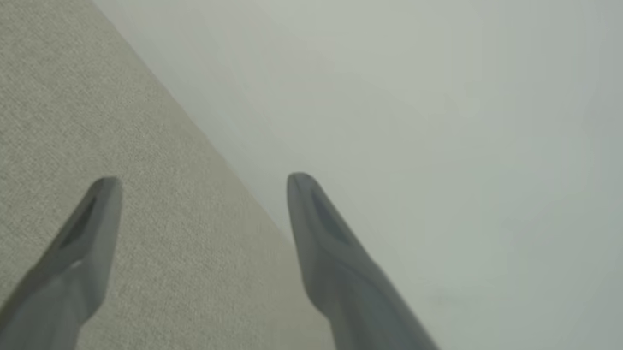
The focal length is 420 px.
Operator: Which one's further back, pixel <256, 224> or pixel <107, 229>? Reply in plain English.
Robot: Comparing pixel <256, 224> with pixel <107, 229>, the object at greater depth is pixel <256, 224>.
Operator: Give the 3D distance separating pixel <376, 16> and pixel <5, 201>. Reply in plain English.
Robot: In the real scene, pixel <376, 16> and pixel <5, 201> are separated by 0.534m, point to point.
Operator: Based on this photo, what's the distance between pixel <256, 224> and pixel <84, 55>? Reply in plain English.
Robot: As the crow flies, pixel <256, 224> to pixel <84, 55> is 0.252m.
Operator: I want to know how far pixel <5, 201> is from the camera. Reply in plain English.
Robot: The distance from the camera to pixel <5, 201> is 0.183m.
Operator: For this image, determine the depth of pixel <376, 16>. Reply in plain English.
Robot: The estimated depth of pixel <376, 16> from the camera is 0.600m.
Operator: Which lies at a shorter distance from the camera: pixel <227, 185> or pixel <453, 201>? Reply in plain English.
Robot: In the depth comparison of pixel <227, 185> and pixel <453, 201>, the closer one is pixel <227, 185>.
